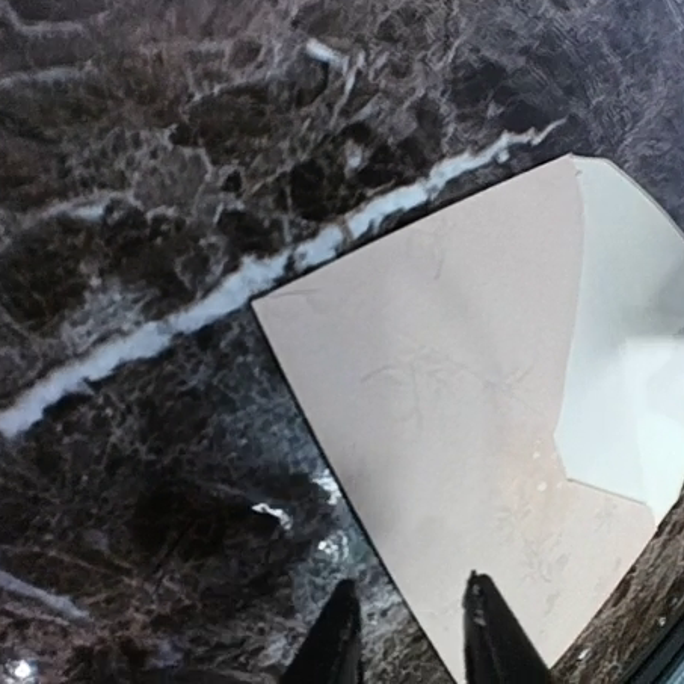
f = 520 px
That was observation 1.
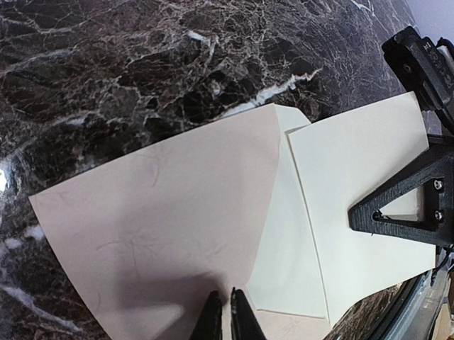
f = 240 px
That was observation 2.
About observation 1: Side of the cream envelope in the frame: right.
